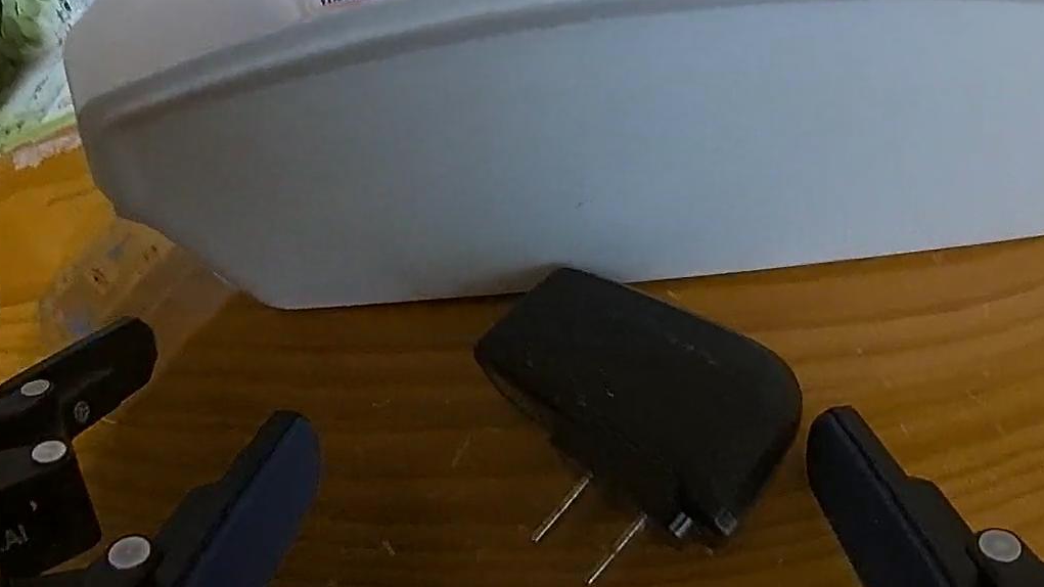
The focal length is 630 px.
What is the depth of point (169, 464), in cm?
14.0
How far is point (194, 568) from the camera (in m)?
0.064
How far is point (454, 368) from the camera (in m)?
0.144
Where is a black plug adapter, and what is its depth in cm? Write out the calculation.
Location: (673, 408)
Edges: (550, 435), (783, 360)
Size in pixels = √((783 − 550)² + (435 − 360)²) = 245 px
Real size ≈ 4.4 cm
Distance = focal length × real size / size in pixels = 630 × 4.4 / 245 = 11.3 cm
